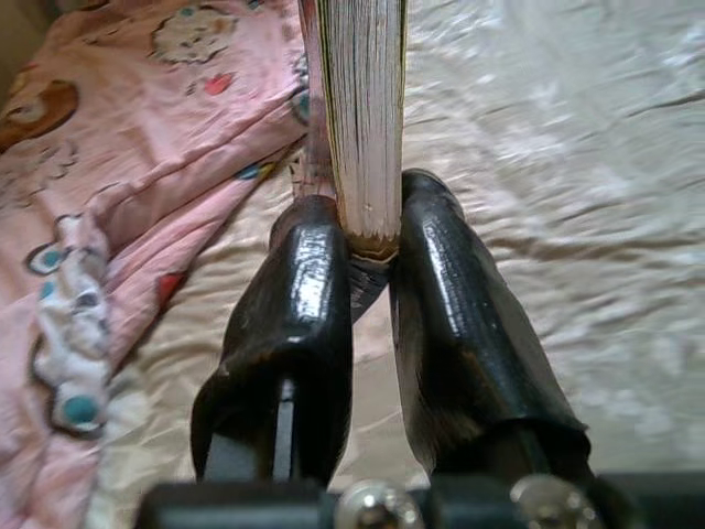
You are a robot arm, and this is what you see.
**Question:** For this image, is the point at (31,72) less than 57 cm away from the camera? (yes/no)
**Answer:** No.

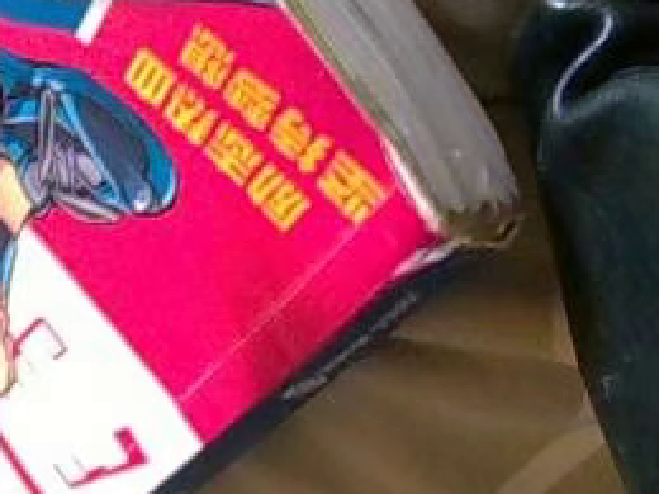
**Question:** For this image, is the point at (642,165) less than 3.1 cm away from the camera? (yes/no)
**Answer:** No.

